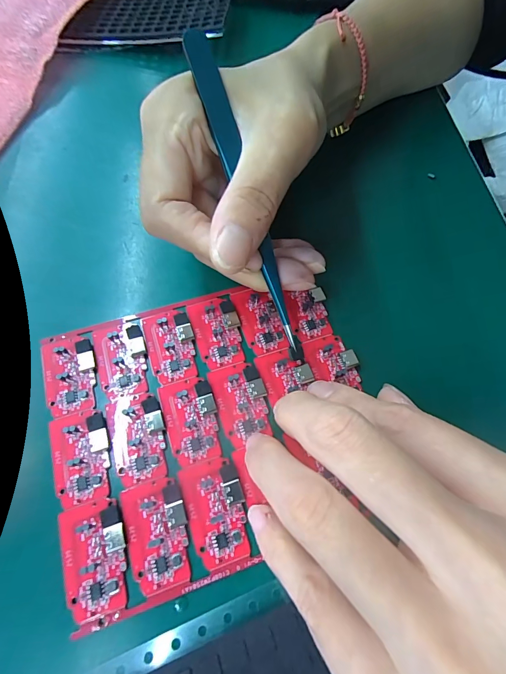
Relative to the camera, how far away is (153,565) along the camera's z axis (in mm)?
124

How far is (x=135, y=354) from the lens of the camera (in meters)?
0.16

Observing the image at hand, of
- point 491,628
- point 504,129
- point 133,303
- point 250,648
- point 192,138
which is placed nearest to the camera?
point 491,628

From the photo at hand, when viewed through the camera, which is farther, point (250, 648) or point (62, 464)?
point (62, 464)

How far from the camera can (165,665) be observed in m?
0.11

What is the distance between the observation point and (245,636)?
0.374ft

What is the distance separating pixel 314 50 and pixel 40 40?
0.682ft

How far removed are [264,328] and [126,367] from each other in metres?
0.07

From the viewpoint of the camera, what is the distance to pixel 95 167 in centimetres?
21.4

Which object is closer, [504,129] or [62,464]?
[62,464]

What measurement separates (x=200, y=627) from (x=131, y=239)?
0.17 m

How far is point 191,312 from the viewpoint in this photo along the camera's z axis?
0.17 meters

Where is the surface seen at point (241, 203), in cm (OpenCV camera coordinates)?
(-0.4, -4.8, 12.7)

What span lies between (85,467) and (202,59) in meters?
0.16

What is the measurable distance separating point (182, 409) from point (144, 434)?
0.058 feet

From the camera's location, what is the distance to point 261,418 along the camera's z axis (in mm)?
149

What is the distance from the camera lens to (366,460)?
0.288 feet

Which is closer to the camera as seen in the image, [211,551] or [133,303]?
[211,551]

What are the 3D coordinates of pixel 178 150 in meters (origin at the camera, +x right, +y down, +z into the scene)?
(-0.028, -0.070, 0.131)

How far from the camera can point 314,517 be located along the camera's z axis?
0.09 meters

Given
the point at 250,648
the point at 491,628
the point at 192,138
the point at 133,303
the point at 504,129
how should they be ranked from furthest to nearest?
the point at 504,129
the point at 133,303
the point at 192,138
the point at 250,648
the point at 491,628

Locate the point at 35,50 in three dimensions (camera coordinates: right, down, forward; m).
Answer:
(-0.152, -0.200, 0.245)

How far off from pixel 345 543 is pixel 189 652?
7.4cm
